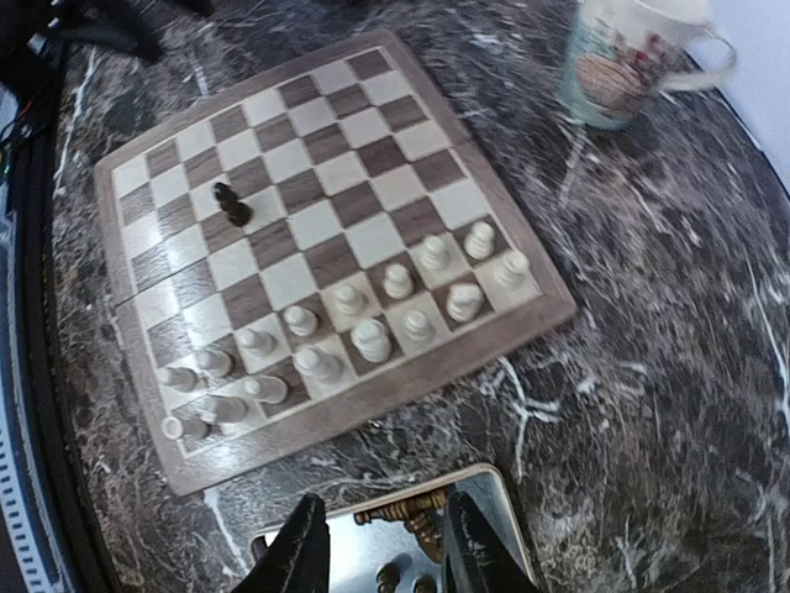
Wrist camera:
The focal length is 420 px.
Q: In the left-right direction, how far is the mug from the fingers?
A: Around 16.4 cm right.
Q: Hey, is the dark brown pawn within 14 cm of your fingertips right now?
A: no
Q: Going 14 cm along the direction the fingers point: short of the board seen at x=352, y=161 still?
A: yes
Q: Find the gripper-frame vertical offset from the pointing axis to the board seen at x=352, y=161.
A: The gripper should go 5.0 cm up.
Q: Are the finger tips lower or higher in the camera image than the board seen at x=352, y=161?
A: The finger tips are lower in the camera image.
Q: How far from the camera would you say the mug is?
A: Roughly 21.9 cm from the viewpoint.
